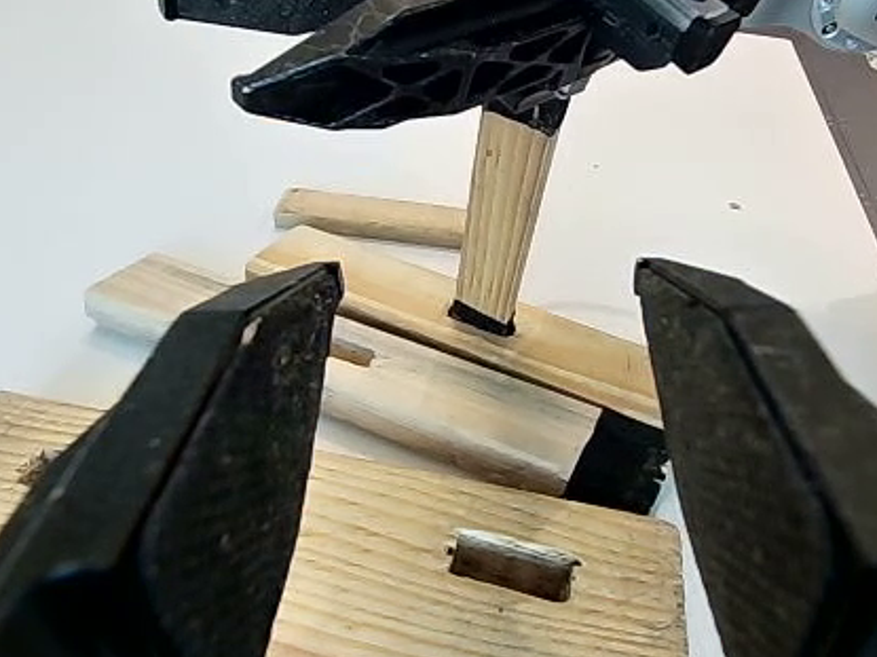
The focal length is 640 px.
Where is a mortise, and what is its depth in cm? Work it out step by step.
Location: (527, 567)
Edges: (449, 546), (571, 579)
Apparent size = sqrt((571 - 449)**2 + (579 - 546)**2) = 126 px
True size ~ 3.7 cm
Distance = focal length * true size / apparent size = 640 * 3.7 / 126 = 18.8 cm
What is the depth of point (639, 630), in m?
0.18
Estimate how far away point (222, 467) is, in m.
0.06
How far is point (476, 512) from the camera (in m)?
0.20
